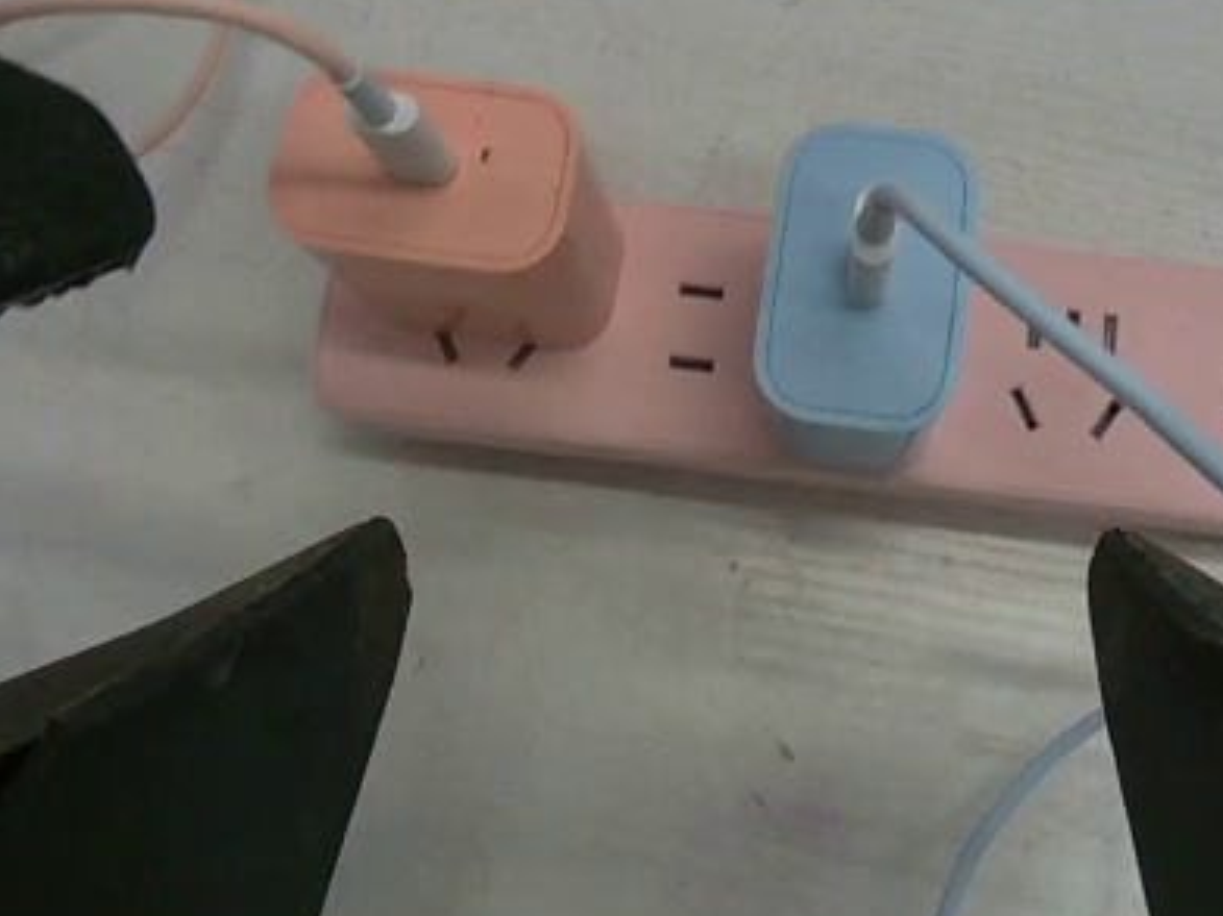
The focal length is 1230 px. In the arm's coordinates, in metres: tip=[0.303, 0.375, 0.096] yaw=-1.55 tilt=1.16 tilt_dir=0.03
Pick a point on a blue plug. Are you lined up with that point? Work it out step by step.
Blue plug: at (852, 376)
Spot straight below the gripper: (773, 629)
Error right in the picture ≈ 0.014 m
Error up in the picture ≈ 0.026 m
Picture right, in the arm's axes = (cos(yaw), sin(yaw)) = (cos(-1.55), sin(-1.55)) = (0.021, -1.000)
Picture up, in the arm's axes = (-sin(yaw), cos(yaw)) = (1.000, 0.021)
Move = error right * picture right + error up * picture up = 0.014 * (0.021, -1.000) + 0.026 * (1.000, 0.021) = (0.026, -0.013) m
Target = tip + move = (0.303, 0.375) + (0.026, -0.013) = (0.329, 0.362) m
Length of the move = sqrt(0.026^2 + (-0.013)^2) = 0.029 m
Lined up (within 0.02 m)? 0.029 >= 0.02, so no
